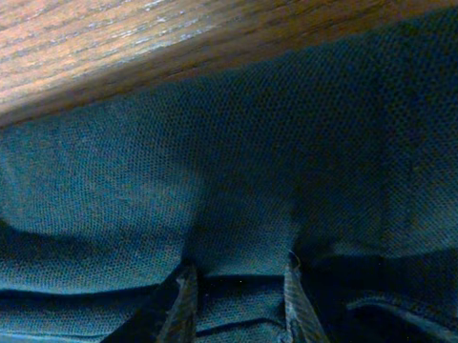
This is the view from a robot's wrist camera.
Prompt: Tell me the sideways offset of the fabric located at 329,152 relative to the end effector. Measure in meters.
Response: 0.022 right

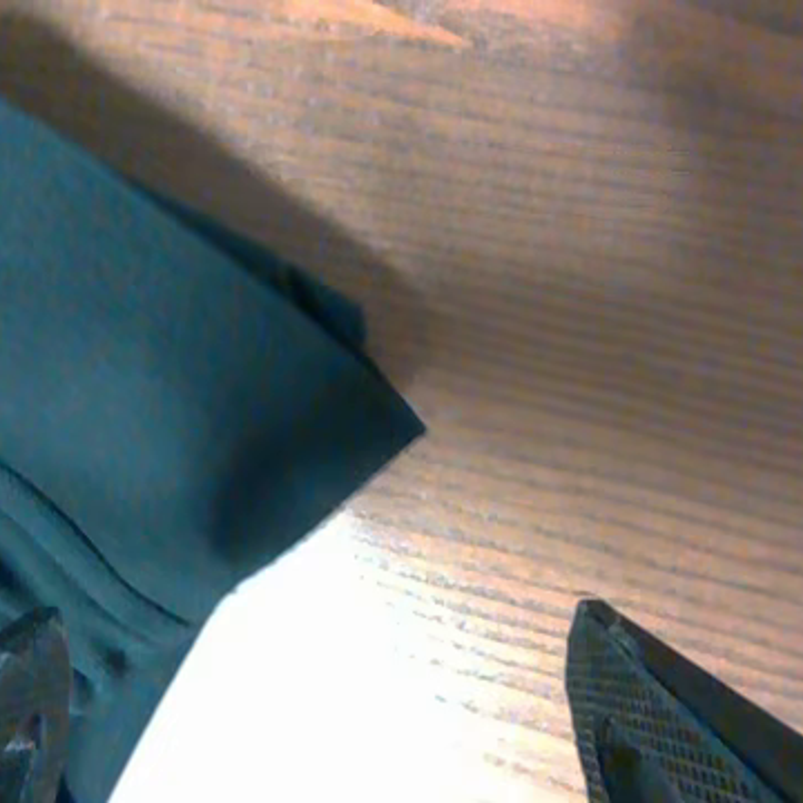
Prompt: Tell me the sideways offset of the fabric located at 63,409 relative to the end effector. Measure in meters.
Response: 0.058 left

